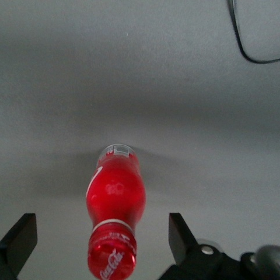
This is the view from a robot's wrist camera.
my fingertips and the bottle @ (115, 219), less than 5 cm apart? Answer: Yep
